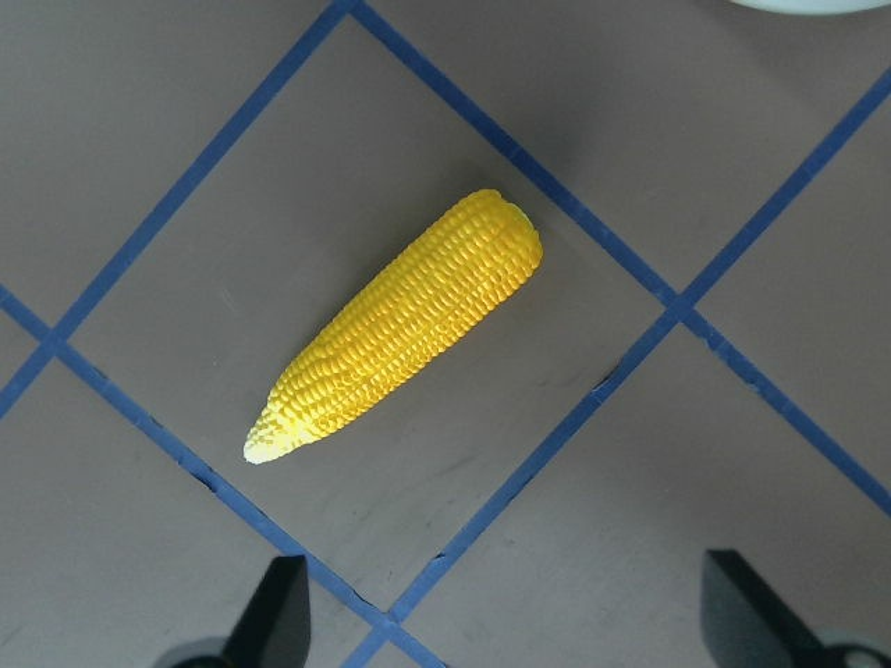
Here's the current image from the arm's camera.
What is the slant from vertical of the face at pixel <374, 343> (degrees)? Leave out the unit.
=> 87
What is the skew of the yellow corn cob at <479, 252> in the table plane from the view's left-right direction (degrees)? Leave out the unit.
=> 42
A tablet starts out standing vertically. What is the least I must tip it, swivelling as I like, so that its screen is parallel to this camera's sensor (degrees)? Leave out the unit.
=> 85
